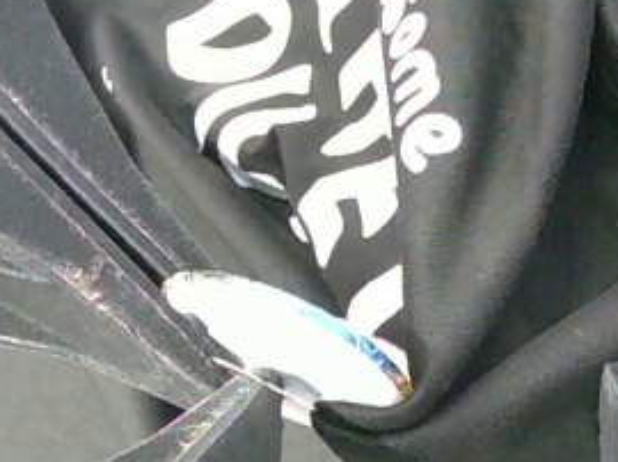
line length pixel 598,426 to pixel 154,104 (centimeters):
18
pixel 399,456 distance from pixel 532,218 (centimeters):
4
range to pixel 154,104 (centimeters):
28
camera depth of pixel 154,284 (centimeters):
14
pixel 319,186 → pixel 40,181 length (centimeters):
10
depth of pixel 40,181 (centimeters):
13
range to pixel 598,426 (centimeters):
14
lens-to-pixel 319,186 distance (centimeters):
22
